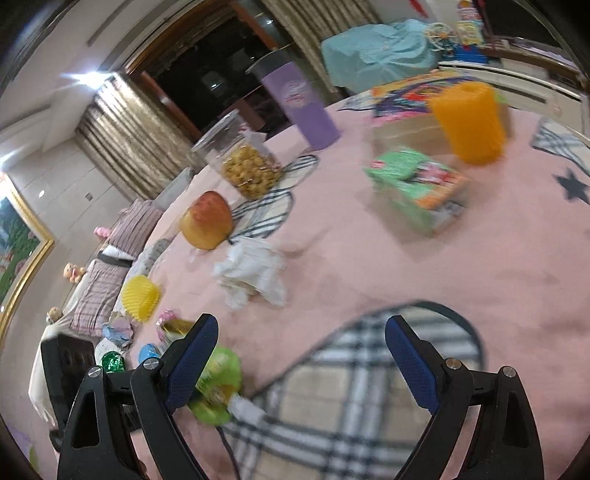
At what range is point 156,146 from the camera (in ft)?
6.23

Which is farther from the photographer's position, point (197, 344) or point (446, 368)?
point (197, 344)

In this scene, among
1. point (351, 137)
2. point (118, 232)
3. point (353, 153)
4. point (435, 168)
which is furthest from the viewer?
point (118, 232)

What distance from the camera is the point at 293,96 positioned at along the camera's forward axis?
29.9 centimetres

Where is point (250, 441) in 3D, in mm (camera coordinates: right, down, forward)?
(-37, 137, 121)

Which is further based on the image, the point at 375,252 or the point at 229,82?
the point at 229,82

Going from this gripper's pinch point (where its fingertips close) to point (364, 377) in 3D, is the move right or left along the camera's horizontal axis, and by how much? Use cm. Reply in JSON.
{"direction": "right", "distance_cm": 3.7}

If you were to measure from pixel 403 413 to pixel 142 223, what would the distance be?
7.571ft

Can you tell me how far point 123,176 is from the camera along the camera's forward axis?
6.456 feet

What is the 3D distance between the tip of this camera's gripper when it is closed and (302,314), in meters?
0.05

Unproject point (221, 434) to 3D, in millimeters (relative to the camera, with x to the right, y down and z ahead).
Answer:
(-65, 149, 134)

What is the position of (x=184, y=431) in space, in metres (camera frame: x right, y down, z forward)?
(-0.114, 0.176, 0.150)

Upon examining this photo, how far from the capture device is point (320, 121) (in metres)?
0.33

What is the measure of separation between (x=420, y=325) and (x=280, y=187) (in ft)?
0.96

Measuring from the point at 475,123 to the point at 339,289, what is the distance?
0.19m

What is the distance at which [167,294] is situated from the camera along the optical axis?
351mm

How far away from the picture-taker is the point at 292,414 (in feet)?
0.41

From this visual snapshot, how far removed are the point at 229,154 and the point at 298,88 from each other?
157 mm

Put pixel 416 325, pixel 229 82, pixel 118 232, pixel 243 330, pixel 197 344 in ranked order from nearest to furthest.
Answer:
1. pixel 197 344
2. pixel 416 325
3. pixel 243 330
4. pixel 118 232
5. pixel 229 82

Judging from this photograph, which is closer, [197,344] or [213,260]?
[197,344]

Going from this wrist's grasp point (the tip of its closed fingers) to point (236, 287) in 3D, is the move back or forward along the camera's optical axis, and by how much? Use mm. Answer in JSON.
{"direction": "forward", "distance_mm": 49}

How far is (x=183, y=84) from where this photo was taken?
2183mm

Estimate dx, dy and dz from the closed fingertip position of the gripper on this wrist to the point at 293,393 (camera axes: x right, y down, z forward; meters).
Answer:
(-0.006, 0.059, 0.006)

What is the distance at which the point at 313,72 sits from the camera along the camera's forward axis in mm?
1843

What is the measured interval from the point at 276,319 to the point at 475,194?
0.20m

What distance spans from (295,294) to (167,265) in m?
0.38

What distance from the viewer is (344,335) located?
143 millimetres
